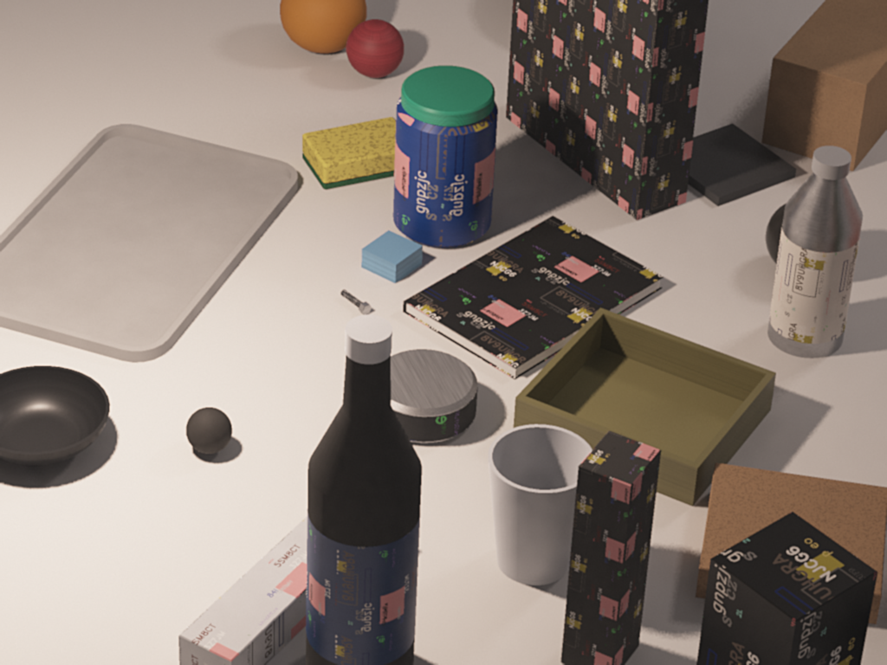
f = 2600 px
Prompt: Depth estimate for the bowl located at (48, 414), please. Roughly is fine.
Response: About 2.0 m from the camera.

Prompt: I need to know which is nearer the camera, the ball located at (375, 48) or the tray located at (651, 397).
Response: I'd say the tray.

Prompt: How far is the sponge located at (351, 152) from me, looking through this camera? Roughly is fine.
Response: Roughly 2.3 m.

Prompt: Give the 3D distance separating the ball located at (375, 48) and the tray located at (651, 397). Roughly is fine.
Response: Somewhere around 0.5 m.

